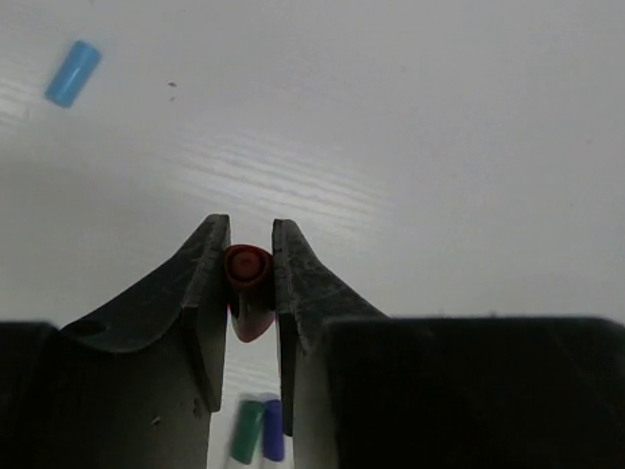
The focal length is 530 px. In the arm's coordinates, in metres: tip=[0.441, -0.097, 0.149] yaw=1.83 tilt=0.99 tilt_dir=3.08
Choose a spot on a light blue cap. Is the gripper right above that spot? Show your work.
Light blue cap: pixel (82, 61)
Where the gripper would land: (150, 209)
Gap right in the picture: about -0.034 m
Gap up in the picture: about 0.069 m
Picture right, in the arm's axes = (cos(yaw), sin(yaw)) = (cos(1.83), sin(1.83)) = (-0.256, 0.967)
Picture up, in the arm's axes = (-sin(yaw), cos(yaw)) = (-0.967, -0.256)
Move = gap right * picture right + gap up * picture up = -0.034 * (-0.256, 0.967) + 0.069 * (-0.967, -0.256) = (-0.058, -0.051) m
New position = tip + move = (0.441, -0.097) + (-0.058, -0.051) = (0.383, -0.148) m
Length of the move = sqrt((-0.058)^2 + (-0.051)^2) = 0.077 m
Lined up (within 0.02 m)? 0.077 >= 0.02, so no
